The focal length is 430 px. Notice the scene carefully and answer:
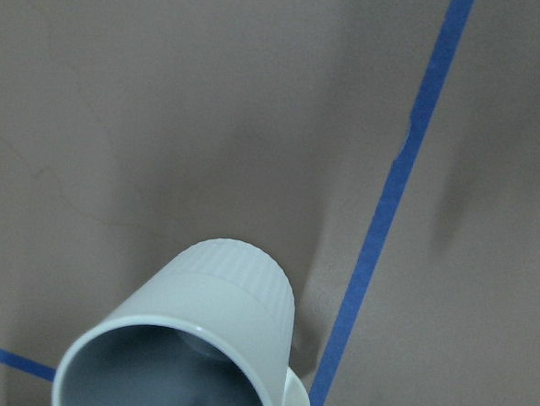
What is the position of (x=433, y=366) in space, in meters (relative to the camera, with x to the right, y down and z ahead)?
(0.090, 0.090, 0.234)

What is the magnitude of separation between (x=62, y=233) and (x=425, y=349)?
216 millimetres

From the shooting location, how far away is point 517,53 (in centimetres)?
19.4

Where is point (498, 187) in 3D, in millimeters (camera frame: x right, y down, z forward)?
(112, -8, 208)

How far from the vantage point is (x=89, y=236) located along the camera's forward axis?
0.810ft

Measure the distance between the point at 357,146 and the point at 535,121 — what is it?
8.4 cm

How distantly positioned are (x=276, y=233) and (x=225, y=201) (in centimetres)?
3.2

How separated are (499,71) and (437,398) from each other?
0.175 metres

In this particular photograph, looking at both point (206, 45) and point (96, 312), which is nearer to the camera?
point (206, 45)

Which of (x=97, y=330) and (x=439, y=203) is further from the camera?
(x=439, y=203)

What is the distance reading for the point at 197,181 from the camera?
0.756 ft

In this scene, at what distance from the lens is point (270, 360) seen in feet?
0.518

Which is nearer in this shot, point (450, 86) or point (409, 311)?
point (450, 86)

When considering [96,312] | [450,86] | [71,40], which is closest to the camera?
[450,86]

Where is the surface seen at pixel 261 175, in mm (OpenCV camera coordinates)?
(-4, -15, 224)

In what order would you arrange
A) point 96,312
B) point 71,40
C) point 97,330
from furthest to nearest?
point 96,312, point 71,40, point 97,330

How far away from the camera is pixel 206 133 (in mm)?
224

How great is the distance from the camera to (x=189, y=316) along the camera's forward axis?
0.481 ft

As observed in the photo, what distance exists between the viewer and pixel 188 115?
0.732ft

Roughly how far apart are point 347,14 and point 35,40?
0.164 m

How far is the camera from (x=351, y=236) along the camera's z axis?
22.4cm

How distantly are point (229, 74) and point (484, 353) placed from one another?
0.200 m

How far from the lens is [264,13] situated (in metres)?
0.206
